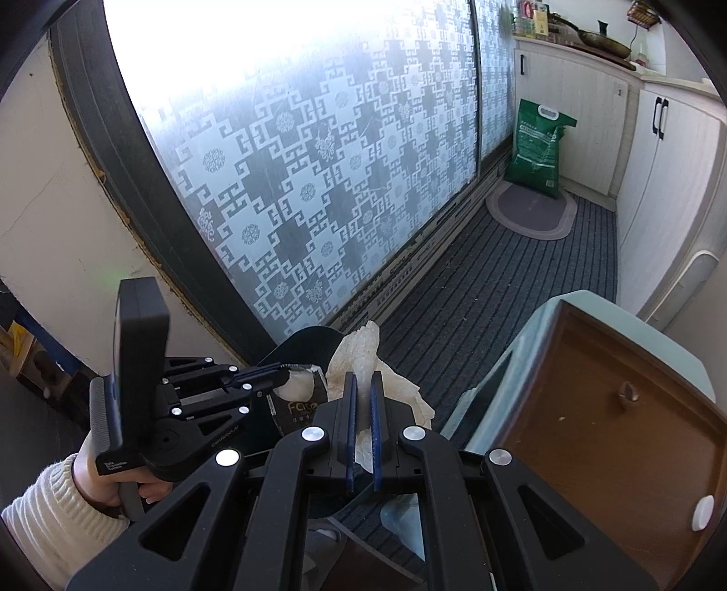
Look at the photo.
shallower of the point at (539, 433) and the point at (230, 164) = point at (539, 433)
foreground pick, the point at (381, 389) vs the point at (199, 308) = point at (381, 389)
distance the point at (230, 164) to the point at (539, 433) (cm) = 38.9
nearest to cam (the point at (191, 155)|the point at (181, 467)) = point at (181, 467)
